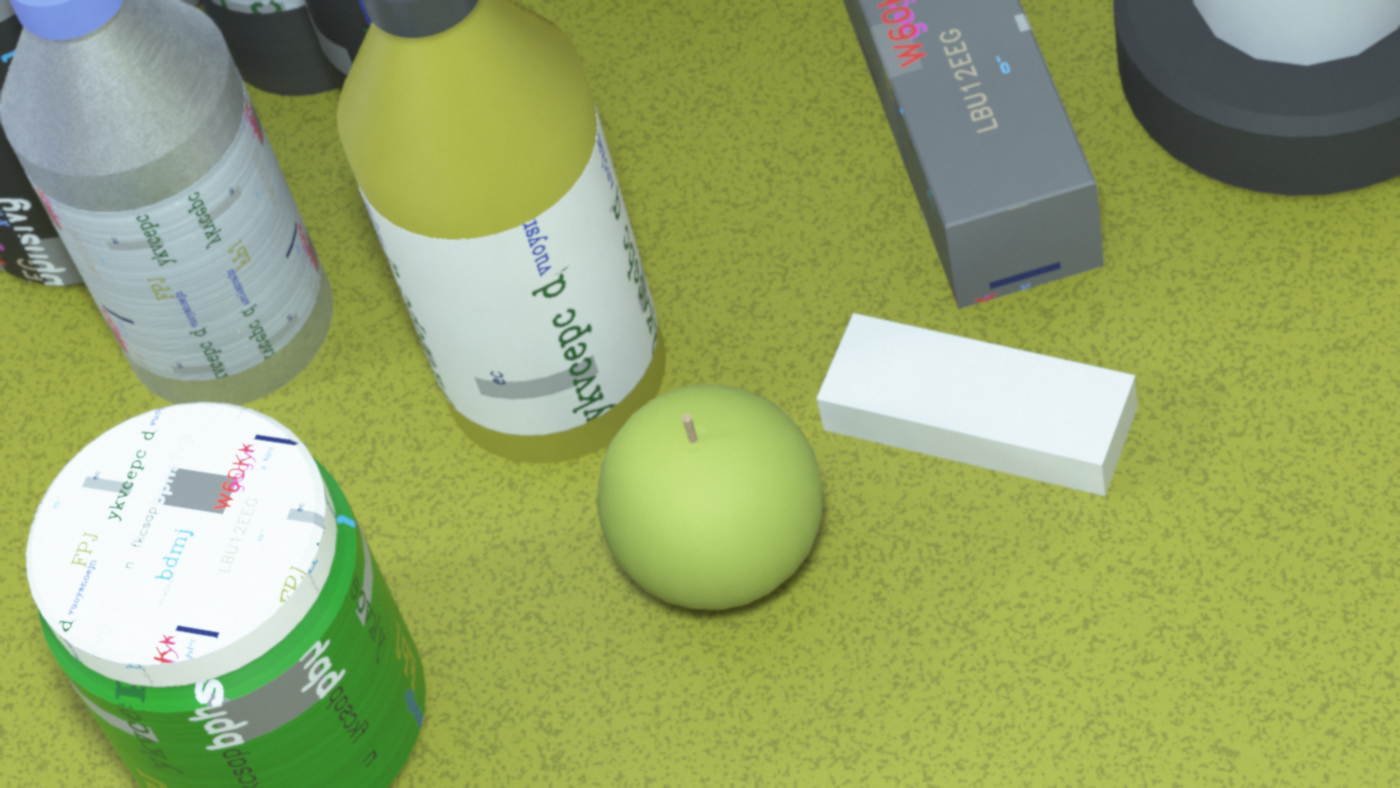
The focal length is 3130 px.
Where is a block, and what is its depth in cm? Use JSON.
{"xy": [979, 403], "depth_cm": 86.4}
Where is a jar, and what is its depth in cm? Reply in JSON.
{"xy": [224, 608], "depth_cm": 76.1}
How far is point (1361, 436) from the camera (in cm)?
85.7
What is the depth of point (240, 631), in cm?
75.8
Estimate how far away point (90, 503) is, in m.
0.786
